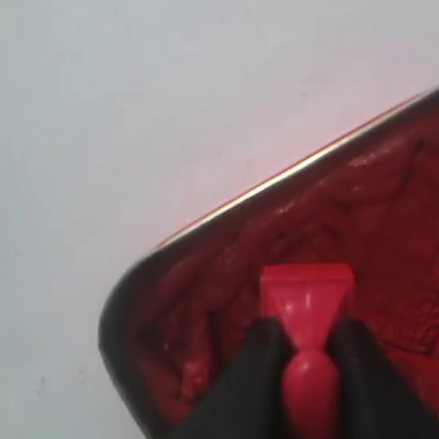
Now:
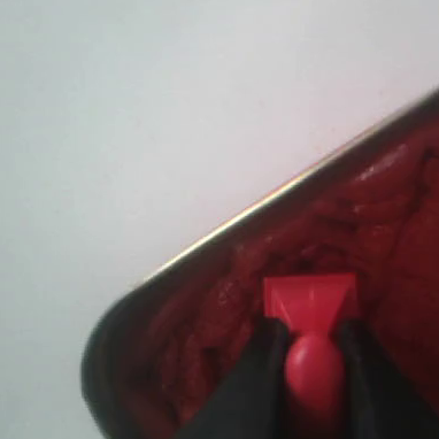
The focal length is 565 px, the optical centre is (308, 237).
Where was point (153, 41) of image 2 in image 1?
out of view
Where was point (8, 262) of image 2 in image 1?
out of view
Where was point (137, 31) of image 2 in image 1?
out of view
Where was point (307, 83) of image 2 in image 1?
[315, 35]
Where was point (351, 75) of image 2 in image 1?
[358, 42]
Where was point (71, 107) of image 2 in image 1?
out of view
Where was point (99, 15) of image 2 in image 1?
out of view
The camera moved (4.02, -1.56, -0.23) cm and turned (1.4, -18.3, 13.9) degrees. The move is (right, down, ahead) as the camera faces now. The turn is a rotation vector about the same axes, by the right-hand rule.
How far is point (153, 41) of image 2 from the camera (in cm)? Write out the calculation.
Match in image 1: out of view, so can't triangulate
Estimated depth ~ 17.2 cm
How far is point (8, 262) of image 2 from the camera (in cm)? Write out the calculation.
Match in image 1: out of view, so can't triangulate
Estimated depth ~ 18.9 cm
